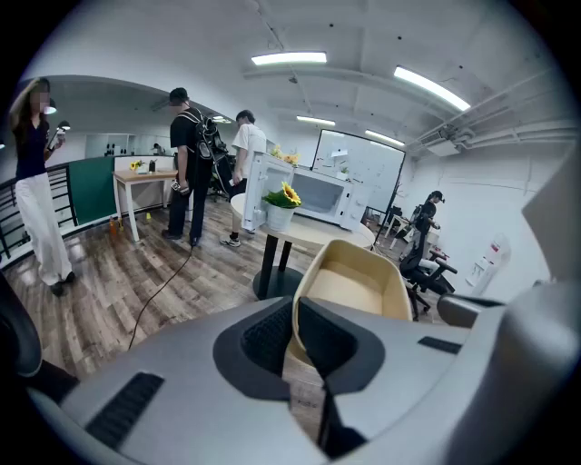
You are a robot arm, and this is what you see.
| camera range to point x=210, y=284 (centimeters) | 100 |
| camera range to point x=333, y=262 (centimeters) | 20 |
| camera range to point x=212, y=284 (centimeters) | 102 |
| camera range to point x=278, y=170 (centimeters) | 49 |
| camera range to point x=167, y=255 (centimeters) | 112 |
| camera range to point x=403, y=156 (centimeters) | 139 |
